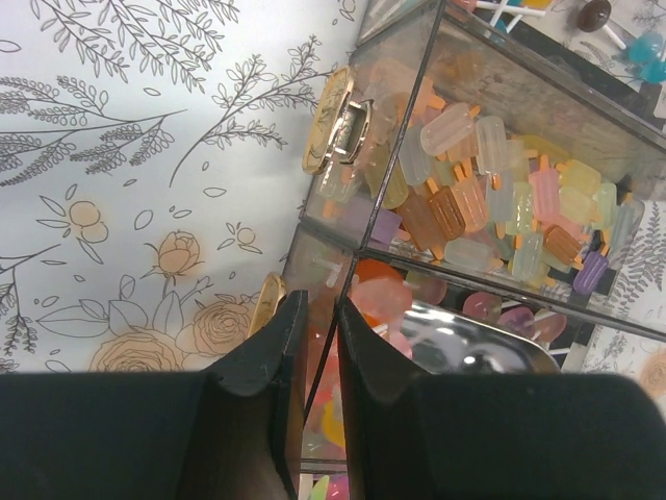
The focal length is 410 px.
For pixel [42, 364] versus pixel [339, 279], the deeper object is pixel [42, 364].
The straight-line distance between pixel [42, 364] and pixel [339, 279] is 128mm.
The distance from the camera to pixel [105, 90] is 151mm.
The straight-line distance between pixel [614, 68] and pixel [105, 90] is 263mm.
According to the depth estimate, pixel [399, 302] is 187mm from the camera.
